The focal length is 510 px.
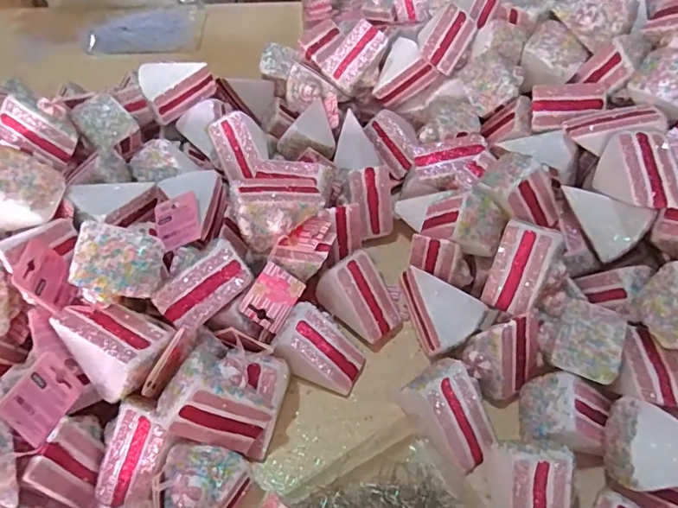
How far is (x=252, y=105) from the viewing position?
2.625ft

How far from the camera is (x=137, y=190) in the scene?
549mm

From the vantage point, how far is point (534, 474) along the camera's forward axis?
0.404 m

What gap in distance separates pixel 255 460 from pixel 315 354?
0.110m

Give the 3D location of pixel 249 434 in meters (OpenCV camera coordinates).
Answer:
(-0.080, 0.161, 0.454)

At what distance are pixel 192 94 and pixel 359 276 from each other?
14.08 inches

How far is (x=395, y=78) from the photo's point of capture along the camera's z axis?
724 millimetres

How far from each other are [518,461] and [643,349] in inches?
6.57

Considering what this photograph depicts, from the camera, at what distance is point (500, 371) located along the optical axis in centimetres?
47.6

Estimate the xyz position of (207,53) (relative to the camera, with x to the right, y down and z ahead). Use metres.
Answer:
(-0.264, -0.404, 1.028)

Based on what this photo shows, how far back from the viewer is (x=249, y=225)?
0.519 metres

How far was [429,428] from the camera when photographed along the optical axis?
0.453 meters

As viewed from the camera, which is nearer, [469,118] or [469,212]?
[469,212]

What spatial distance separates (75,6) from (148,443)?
1.136 meters

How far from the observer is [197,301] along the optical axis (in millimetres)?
483

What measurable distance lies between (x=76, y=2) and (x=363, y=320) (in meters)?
1.108

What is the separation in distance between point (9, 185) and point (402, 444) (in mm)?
435

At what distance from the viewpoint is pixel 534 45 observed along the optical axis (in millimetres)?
645

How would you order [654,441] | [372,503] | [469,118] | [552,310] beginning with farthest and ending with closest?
[469,118], [552,310], [372,503], [654,441]

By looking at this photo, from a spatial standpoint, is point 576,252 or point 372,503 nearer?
point 372,503

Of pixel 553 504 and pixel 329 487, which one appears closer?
pixel 553 504

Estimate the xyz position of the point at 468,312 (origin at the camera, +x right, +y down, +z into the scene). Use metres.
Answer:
(0.130, 0.059, 0.513)

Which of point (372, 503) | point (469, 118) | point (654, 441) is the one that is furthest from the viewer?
point (469, 118)
